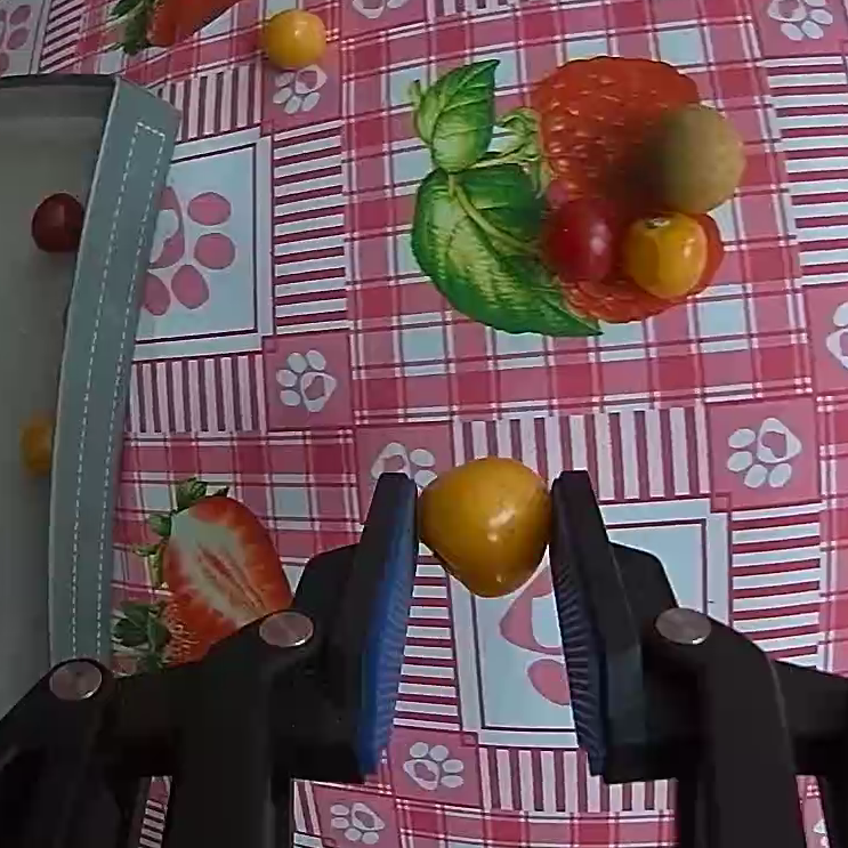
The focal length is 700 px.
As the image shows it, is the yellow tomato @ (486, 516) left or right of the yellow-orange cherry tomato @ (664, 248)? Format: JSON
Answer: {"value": "left"}
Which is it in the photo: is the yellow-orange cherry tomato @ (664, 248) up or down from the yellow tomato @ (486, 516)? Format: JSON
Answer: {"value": "up"}
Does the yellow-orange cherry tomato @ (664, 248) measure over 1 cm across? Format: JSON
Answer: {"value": true}
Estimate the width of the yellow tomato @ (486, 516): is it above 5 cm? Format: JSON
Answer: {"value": false}
